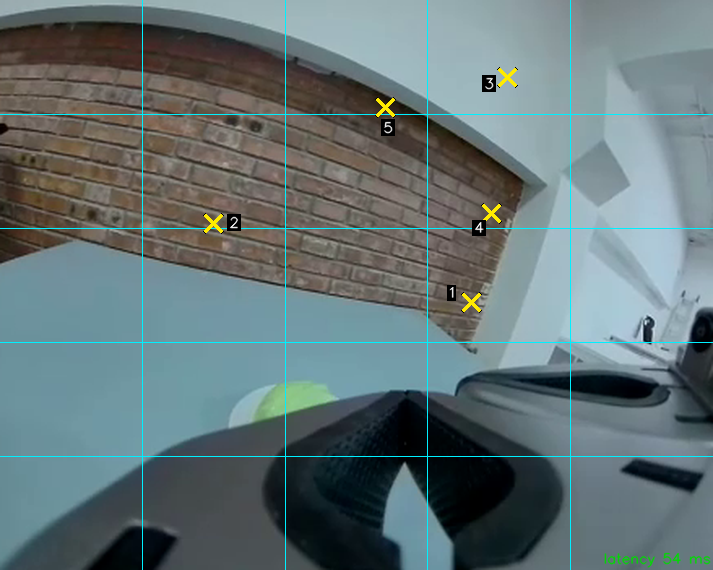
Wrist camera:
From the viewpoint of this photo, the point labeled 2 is 66 centimeters away.
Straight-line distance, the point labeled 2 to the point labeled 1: 98 centimeters.
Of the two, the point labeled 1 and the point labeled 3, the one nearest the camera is the point labeled 3.
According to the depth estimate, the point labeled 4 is 86 centimeters from the camera.
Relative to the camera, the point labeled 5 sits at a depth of 66 centimeters.
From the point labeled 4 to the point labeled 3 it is 53 centimeters.
